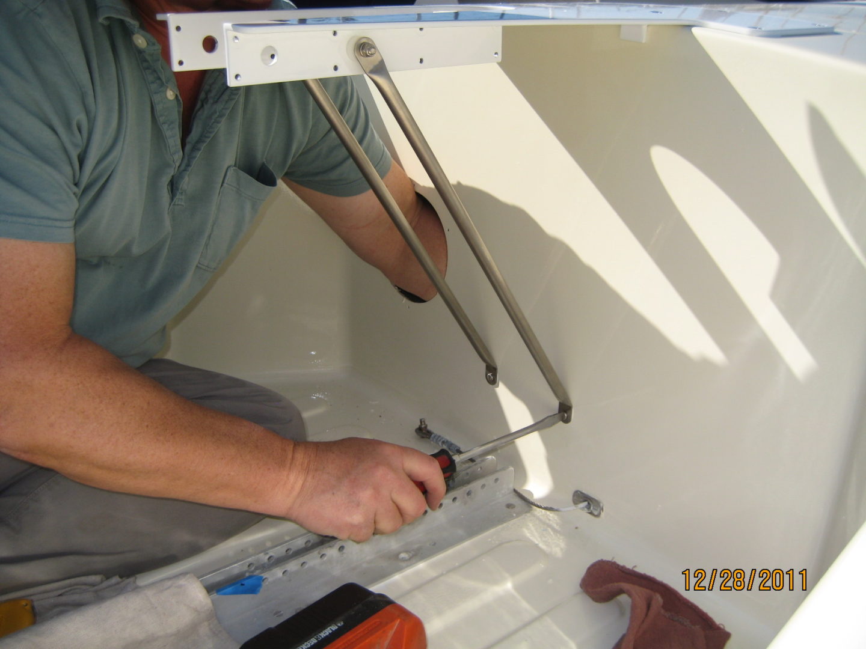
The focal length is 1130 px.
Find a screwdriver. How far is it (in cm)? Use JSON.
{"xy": [488, 446], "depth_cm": 129.9}
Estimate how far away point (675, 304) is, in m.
1.139
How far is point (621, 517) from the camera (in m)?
1.247
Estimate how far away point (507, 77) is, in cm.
124.2
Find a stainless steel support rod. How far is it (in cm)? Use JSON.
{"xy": [459, 214], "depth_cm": 110.9}
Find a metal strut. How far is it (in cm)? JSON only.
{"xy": [460, 220], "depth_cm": 111.7}
